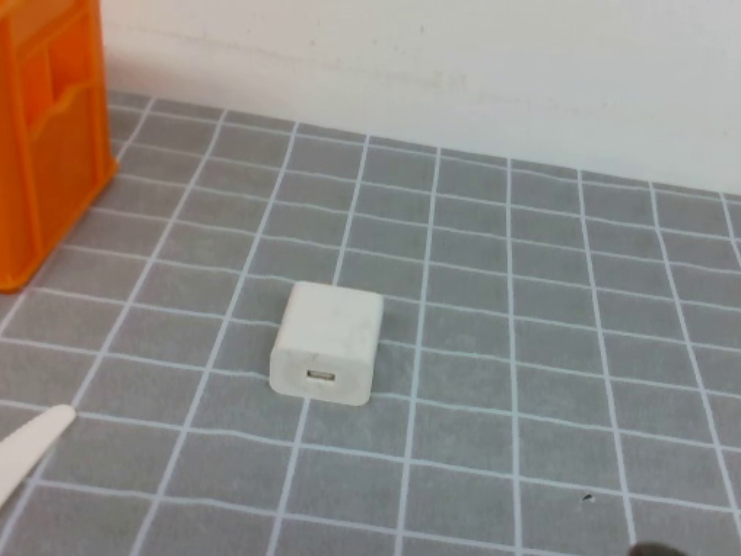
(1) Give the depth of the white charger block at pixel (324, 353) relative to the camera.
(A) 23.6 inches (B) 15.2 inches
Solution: (B) 15.2 inches
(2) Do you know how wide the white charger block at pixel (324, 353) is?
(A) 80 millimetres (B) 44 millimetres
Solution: (B) 44 millimetres
